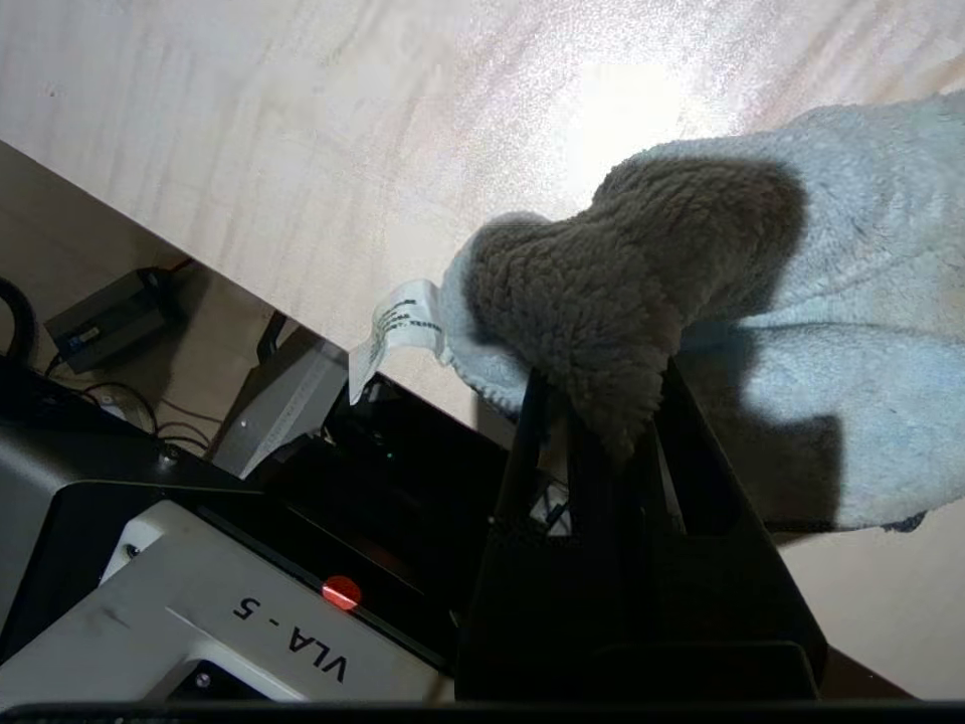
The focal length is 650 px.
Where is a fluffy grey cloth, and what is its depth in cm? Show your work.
Pixel: (893, 264)
Edge pixels: (775, 130), (859, 526)
Span in pixels = sqrt((859 - 775)**2 + (526 - 130)**2) = 405 px
Real span ~ 11.9 cm
Distance = focal length * real span / span in pixels = 650 * 11.9 / 405 = 19.1 cm
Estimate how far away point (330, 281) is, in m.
0.248
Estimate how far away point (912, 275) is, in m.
0.181
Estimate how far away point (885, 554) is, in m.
0.250
